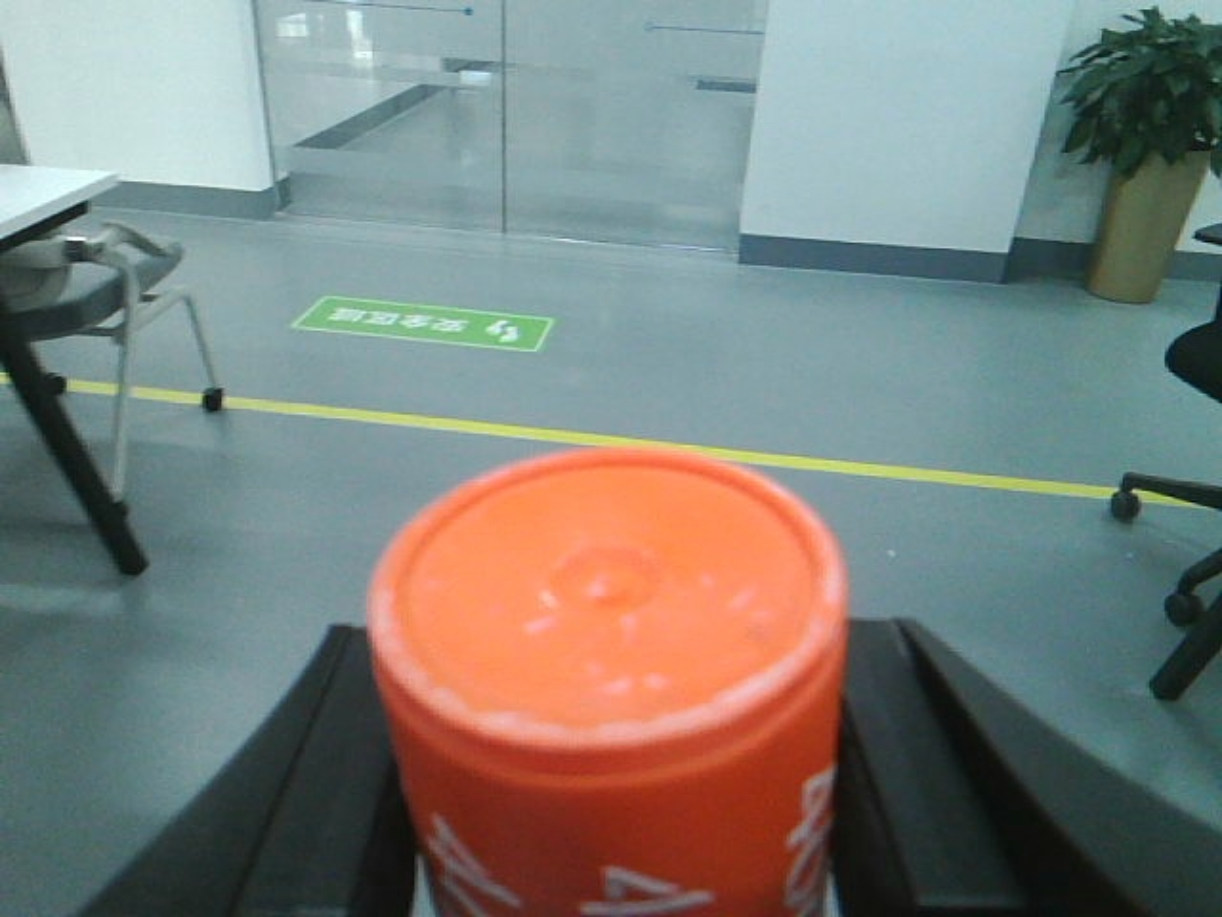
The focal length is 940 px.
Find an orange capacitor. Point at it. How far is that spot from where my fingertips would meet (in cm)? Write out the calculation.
Where the fingertips would meet: at (611, 658), depth ≈ 12.0 cm
Orange capacitor: at (608, 614), depth ≈ 8.6 cm
Ahead = object depth - fingertip depth = 8.6 - 12.0 = -3.4 cm
Right of the fingertips ≈ 0.0 cm
Down from the fingertips ≈ -1.3 cm
Distance = √(ahead² + right² + down²) = √((-3.4)² + 0.0² + (-1.3)²) = 3.6 cm
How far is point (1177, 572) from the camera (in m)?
1.891
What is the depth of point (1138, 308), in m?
3.252
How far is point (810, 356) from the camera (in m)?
2.795
